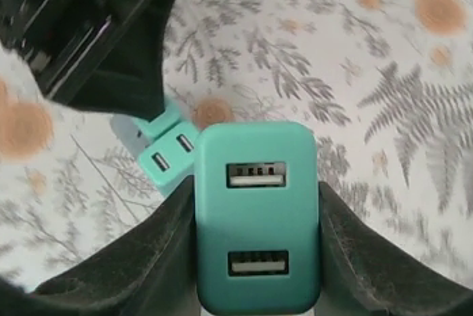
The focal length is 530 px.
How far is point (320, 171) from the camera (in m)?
0.387
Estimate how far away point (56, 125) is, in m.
0.397
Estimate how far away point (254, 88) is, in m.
0.410
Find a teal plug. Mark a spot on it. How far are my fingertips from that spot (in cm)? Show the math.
Where the fingertips would meet: pixel (259, 191), depth ≈ 14.9 cm
Teal plug: pixel (255, 171), depth ≈ 11.1 cm
Ahead = object depth − fingertip depth = 11.1 − 14.9 = -3.8 cm
Right of the fingertips ≈ 0.0 cm
Down from the fingertips ≈ -0.9 cm
Total distance = √(ahead² + right² + down²) = √((-3.8)² + 0.0² + (-0.9)²) = 3.9 cm
